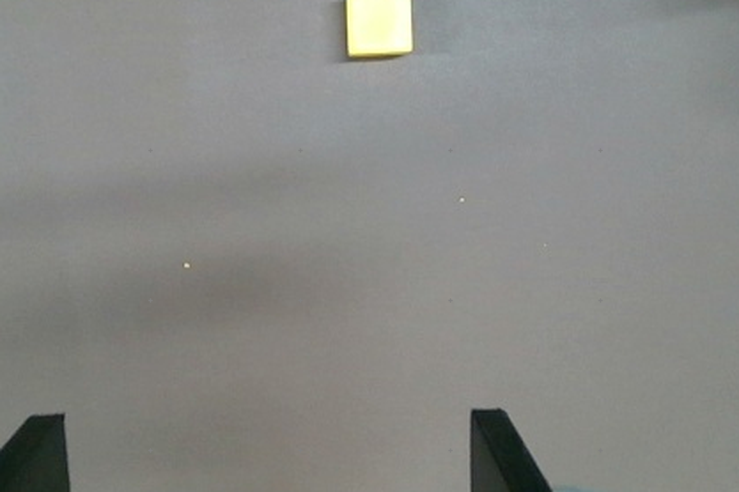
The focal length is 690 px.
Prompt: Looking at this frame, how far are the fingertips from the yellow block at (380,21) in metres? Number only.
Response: 0.419

